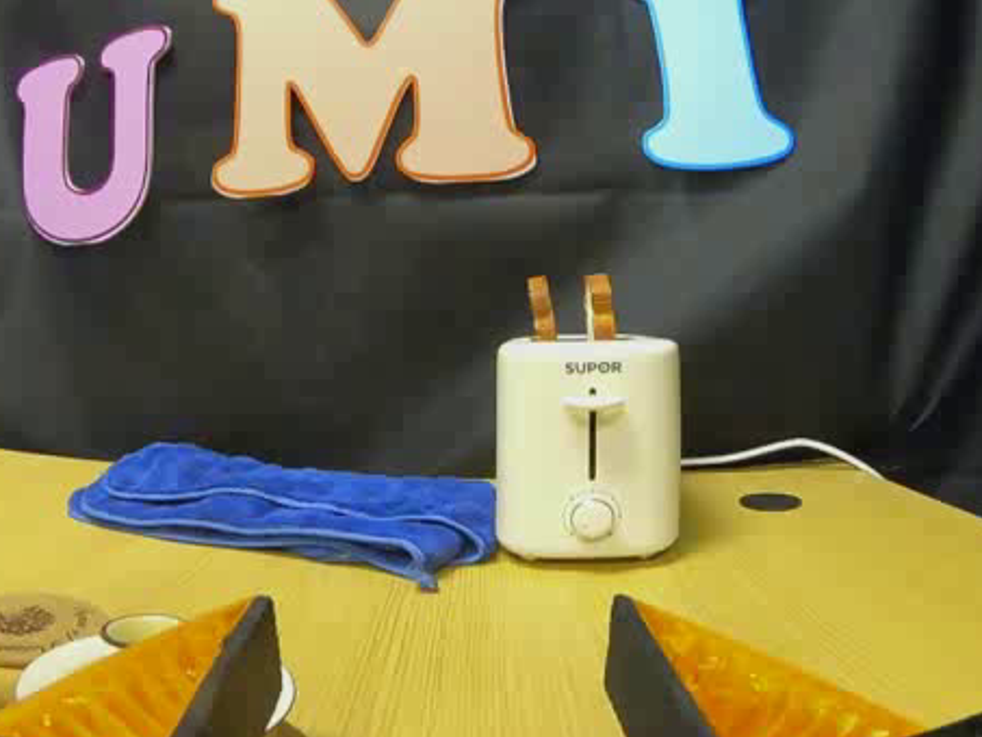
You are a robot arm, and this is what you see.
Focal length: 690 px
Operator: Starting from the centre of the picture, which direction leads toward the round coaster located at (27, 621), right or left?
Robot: left
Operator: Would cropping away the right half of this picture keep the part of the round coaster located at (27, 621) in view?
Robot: yes
